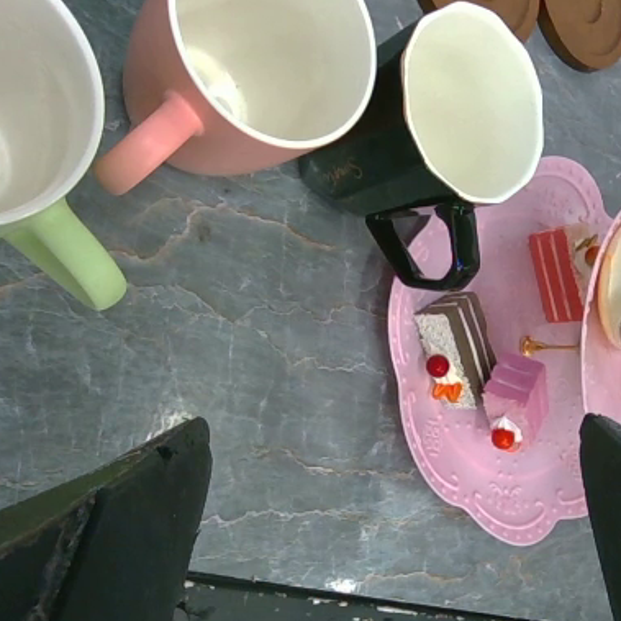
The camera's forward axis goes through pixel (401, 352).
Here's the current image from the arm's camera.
### Relative to the point where the closed fingertips meet, find the position of the dark mug along the camera axes x right, y down, z forward. Give the answer in cm.
(2.6, -12.9, 17.7)

